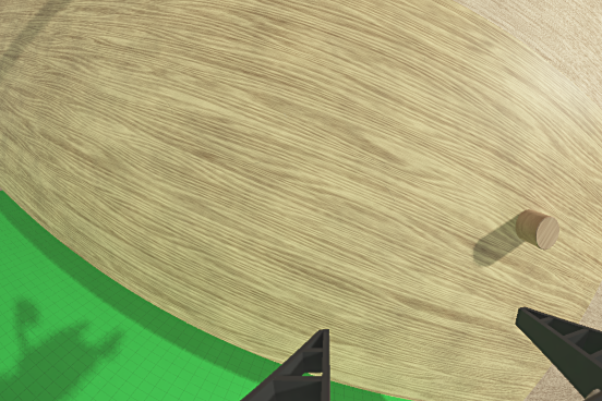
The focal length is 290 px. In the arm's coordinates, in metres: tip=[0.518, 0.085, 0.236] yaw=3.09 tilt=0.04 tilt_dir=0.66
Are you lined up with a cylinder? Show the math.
Cylinder: pixel (538, 229)
Where the gripper would land: (374, 222)
Offset right in the picture ≈ 0.180 m
Offset up in the picture ≈ -0.004 m
Picture right, in the arm's axes = (cos(yaw), sin(yaw)) = (cos(3.09), sin(3.09)) = (-0.999, 0.052)
Picture up, in the arm's axes = (-sin(yaw), cos(yaw)) = (-0.052, -0.999)
Move = offset right * picture right + offset up * picture up = 0.180 * (-0.999, 0.052) + (-0.004) * (-0.052, -0.999) = (-0.180, 0.013) m
Goal = tip + move = (0.518, 0.085) + (-0.180, 0.013) = (0.338, 0.098) m
Distance to move = sqrt((-0.180)^2 + 0.013^2) = 0.180 m
Lined up (within 0.02 m)? 0.180 >= 0.02, so no
